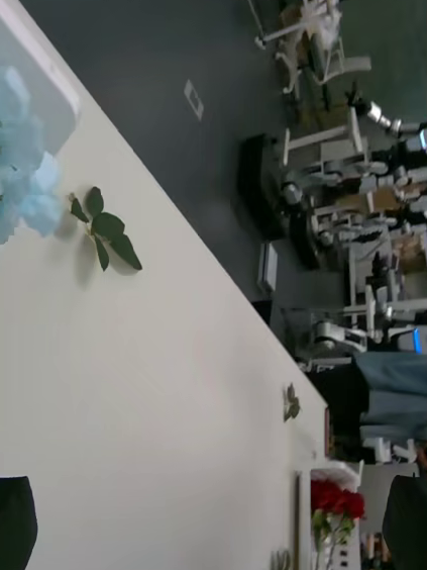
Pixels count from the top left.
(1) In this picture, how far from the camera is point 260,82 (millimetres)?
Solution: 3993 millimetres
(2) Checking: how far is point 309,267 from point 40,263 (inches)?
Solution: 172.0 inches
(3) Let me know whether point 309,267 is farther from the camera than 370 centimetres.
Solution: yes
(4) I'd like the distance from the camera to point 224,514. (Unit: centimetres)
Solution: 65.4 centimetres
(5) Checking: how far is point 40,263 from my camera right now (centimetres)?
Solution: 39.3 centimetres
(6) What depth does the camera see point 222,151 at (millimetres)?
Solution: 2856 millimetres
